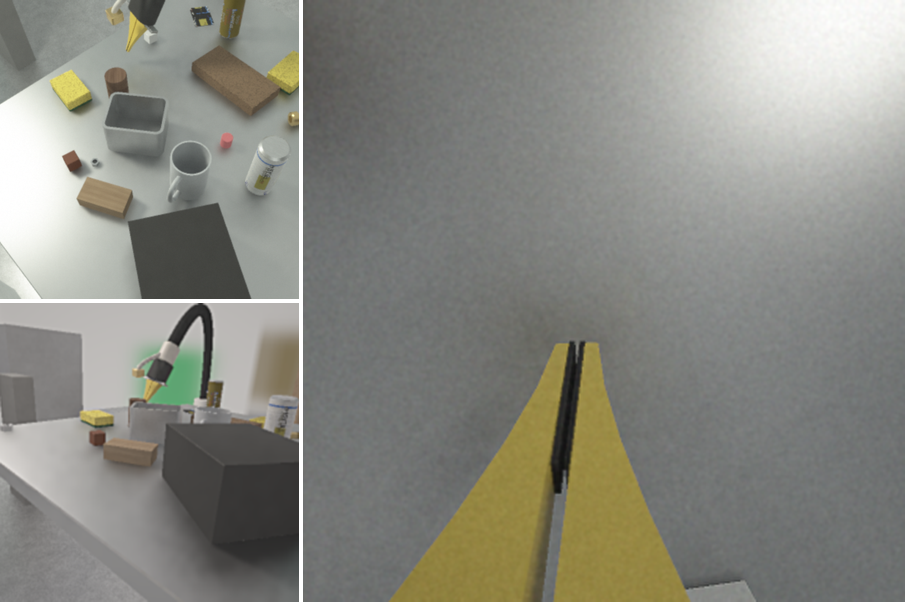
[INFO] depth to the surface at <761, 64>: 13.1 cm
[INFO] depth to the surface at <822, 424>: 14.3 cm
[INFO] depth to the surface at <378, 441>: 13.3 cm
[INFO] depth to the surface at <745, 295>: 13.7 cm
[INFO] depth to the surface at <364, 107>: 12.5 cm
